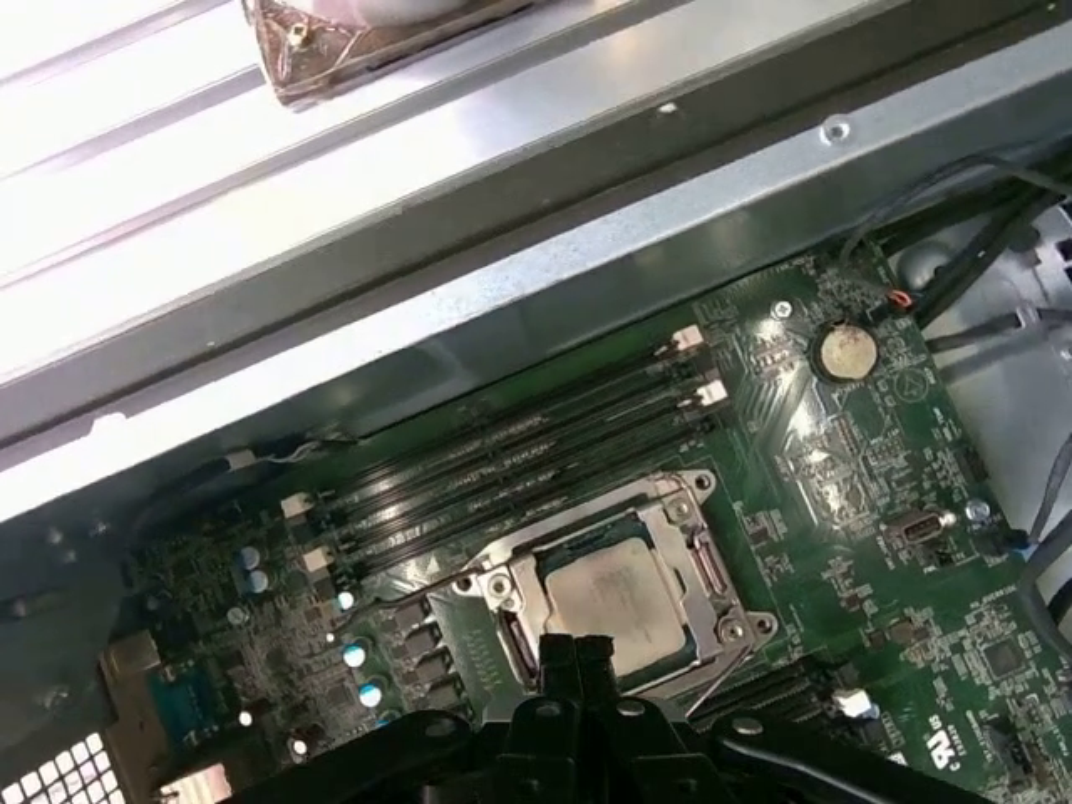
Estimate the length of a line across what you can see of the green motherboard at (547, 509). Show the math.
Physical span ≈ 27.8 cm
Endpoints: (243, 495), (1003, 531)
Span in the image = √((1003 − 243)² + (531 − 495)²) = 761 px
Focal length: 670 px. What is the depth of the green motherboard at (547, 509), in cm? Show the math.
Depth = focal length × physical span ÷ span in the image = 670 × 27.8 ÷ 761 = 24.5 cm
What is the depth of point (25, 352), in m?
0.272
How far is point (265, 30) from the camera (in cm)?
27.0
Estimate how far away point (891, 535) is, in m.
0.237
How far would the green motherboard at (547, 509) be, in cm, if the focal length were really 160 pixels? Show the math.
Depth = focal length × physical span ÷ span in the image = 160 × 27.8 ÷ 761 = 5.8 cm
